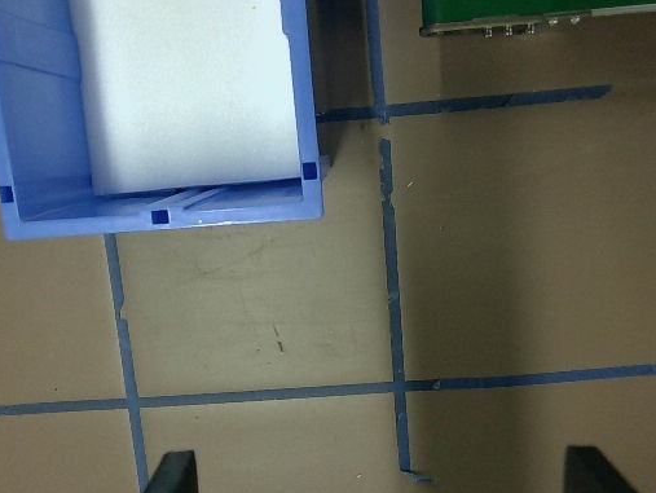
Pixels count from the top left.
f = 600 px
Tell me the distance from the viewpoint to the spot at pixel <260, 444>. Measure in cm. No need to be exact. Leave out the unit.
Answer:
55
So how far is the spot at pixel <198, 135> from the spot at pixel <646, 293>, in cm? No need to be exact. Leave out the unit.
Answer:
39
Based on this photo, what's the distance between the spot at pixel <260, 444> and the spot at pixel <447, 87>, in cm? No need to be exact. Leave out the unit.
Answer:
35
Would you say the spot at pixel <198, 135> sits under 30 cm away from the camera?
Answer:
Nope
